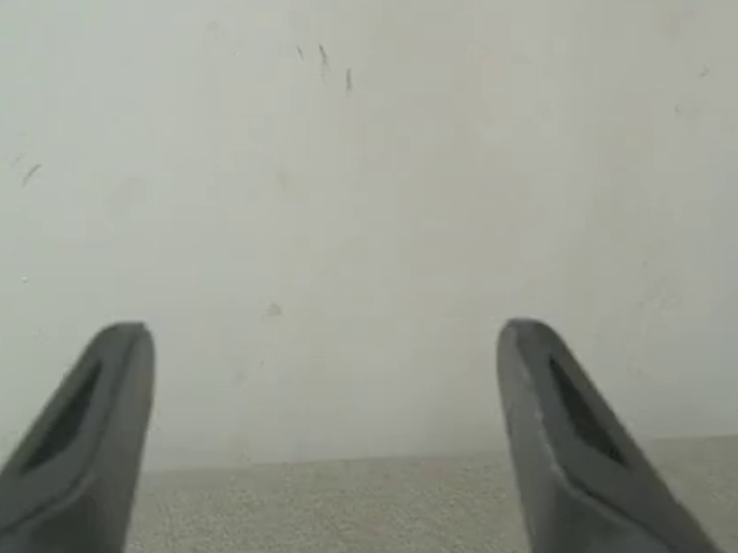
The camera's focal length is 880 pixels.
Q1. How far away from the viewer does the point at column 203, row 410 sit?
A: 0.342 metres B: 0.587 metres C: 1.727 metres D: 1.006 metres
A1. B: 0.587 metres

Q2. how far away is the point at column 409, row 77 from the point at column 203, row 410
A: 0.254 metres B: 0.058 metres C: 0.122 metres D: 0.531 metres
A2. A: 0.254 metres

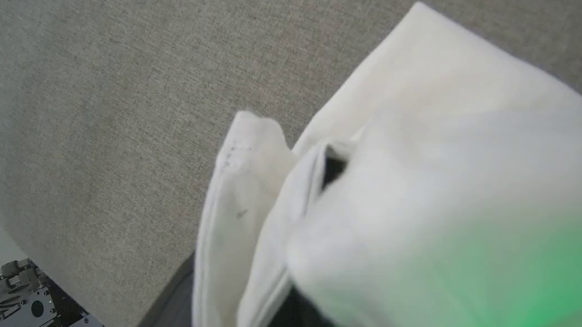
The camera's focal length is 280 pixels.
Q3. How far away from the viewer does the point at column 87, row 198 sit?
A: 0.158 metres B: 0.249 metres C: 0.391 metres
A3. A: 0.158 metres

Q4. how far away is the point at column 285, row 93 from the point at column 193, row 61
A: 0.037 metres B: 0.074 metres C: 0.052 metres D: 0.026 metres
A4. C: 0.052 metres

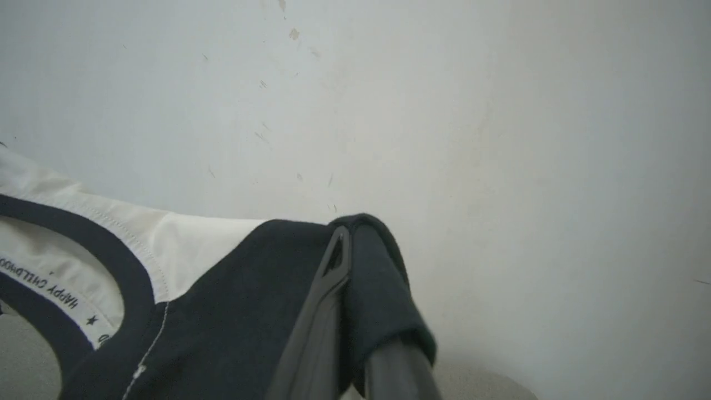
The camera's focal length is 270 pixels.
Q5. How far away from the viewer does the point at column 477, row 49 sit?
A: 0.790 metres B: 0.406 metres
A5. B: 0.406 metres

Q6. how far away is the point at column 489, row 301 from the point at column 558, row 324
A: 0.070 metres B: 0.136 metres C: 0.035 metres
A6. B: 0.136 metres

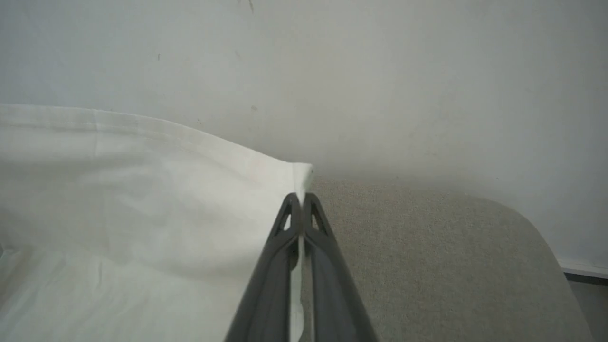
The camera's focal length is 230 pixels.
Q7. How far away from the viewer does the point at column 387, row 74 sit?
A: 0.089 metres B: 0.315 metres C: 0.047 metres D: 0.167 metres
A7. B: 0.315 metres

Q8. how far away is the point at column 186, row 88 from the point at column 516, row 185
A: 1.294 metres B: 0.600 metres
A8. B: 0.600 metres

